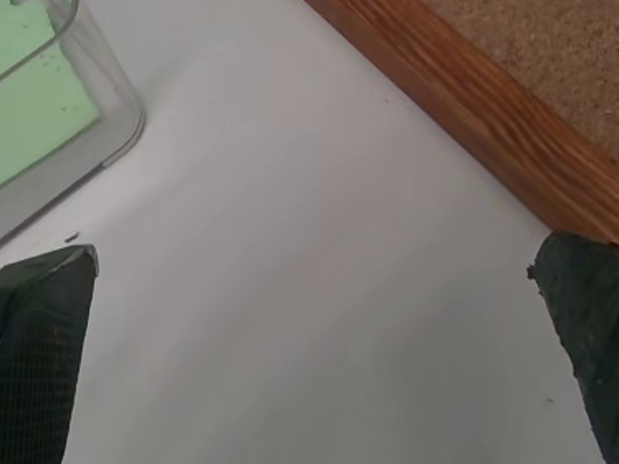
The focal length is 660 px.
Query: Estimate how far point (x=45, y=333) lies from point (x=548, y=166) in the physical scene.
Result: 0.140m
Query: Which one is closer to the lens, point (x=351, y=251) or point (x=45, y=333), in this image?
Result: point (x=45, y=333)
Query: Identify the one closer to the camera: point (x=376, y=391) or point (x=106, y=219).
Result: point (x=376, y=391)
